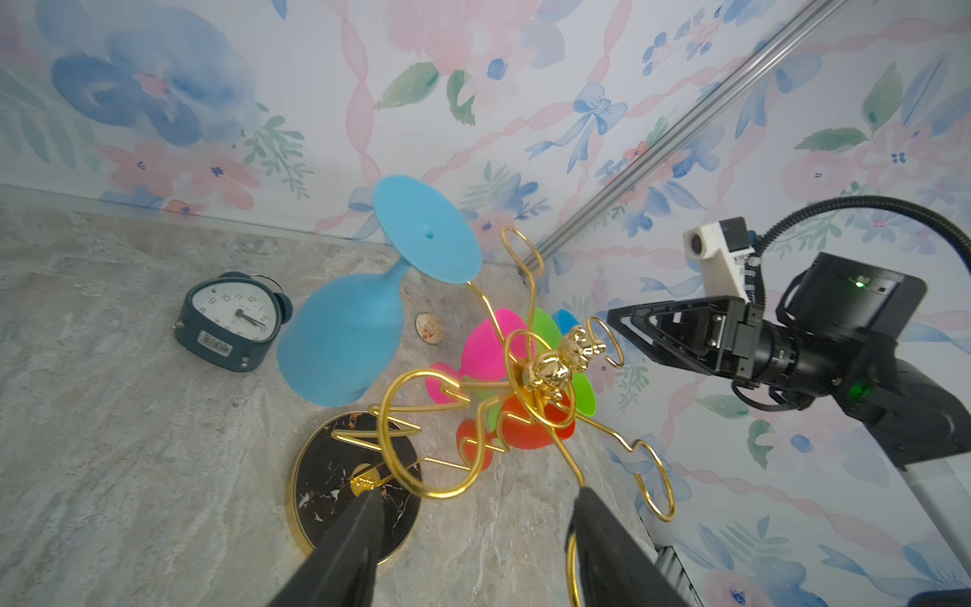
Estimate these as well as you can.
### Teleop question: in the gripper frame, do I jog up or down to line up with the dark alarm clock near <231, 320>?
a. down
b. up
a

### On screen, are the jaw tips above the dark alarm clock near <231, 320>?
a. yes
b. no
b

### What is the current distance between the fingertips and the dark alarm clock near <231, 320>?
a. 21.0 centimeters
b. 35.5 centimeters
b

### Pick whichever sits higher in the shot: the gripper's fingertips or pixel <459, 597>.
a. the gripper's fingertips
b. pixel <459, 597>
a

